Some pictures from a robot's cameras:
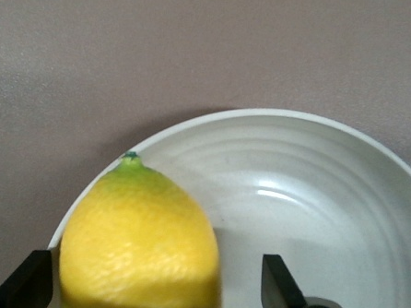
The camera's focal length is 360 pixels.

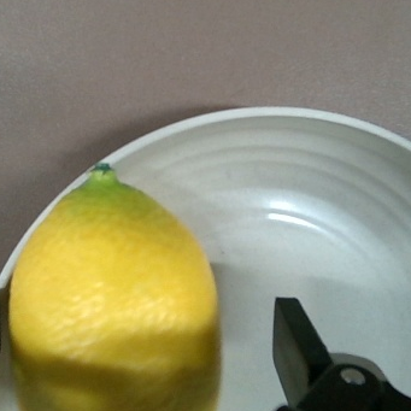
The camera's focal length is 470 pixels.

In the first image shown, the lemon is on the left.
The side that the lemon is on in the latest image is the left.
